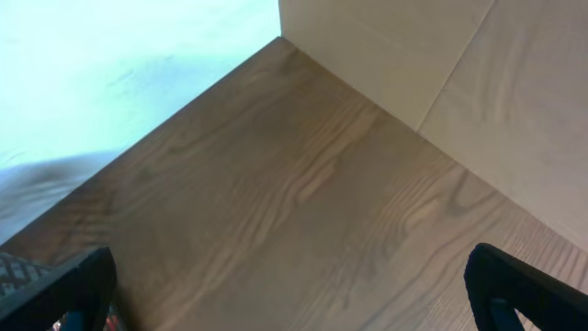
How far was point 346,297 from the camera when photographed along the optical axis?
0.498 meters

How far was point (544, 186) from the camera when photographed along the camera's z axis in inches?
18.71

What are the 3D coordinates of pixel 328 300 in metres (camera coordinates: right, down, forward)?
(0.062, 0.228, 0.498)

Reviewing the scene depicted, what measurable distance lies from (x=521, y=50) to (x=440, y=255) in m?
0.337

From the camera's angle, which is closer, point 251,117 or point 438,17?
point 438,17

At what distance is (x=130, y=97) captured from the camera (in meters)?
0.569

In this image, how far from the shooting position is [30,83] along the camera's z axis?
43.1cm

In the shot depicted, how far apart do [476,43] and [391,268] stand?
0.369 m

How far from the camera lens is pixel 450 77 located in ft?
1.537

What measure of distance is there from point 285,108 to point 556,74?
1.491 feet

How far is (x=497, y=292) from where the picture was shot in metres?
0.081

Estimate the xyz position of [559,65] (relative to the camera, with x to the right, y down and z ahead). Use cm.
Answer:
(31.6, -11.6, 34.8)

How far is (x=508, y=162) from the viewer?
496mm

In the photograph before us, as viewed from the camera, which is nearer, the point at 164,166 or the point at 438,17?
the point at 438,17

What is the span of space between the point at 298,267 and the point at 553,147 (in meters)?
0.428

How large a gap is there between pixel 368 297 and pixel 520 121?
14.02 inches

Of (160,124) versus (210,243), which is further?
(160,124)

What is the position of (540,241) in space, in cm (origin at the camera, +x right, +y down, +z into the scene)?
(43.5, 13.4, 51.5)

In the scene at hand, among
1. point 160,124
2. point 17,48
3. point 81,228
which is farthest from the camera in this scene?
point 160,124

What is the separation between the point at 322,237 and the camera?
0.542 metres

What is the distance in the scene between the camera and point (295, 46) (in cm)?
74.2

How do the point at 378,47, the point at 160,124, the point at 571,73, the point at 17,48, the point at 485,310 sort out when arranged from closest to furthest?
1. the point at 485,310
2. the point at 571,73
3. the point at 17,48
4. the point at 378,47
5. the point at 160,124

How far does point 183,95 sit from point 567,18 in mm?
638
